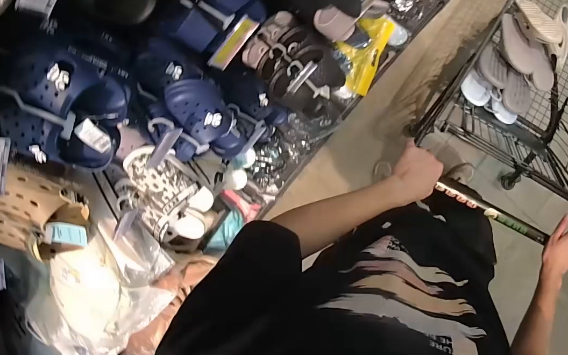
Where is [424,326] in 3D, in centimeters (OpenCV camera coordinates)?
(12.7, 15.3, 28.3)

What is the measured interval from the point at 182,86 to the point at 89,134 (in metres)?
0.241

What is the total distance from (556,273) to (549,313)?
3.57 inches

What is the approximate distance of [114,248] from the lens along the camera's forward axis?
69.1 centimetres

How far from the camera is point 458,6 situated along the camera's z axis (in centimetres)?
126.3

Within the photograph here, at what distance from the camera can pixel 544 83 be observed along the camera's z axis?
773 millimetres

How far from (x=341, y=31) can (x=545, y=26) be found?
2.115 ft

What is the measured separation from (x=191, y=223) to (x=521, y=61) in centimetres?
107.4

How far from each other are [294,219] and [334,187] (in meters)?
1.083

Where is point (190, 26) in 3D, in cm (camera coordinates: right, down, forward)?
(-23.5, -33.3, 69.4)

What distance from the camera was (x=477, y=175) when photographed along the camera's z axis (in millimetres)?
1320

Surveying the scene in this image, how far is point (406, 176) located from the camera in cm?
55.2

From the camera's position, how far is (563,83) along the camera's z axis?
0.825m

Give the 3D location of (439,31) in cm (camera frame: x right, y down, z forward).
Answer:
(69.6, -67.6, 129.5)

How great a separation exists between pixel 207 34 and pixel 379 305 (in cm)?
68.2

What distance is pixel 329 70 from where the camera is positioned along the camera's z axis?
39.86 inches

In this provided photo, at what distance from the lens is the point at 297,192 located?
67.73 inches

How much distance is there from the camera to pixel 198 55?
0.764 metres
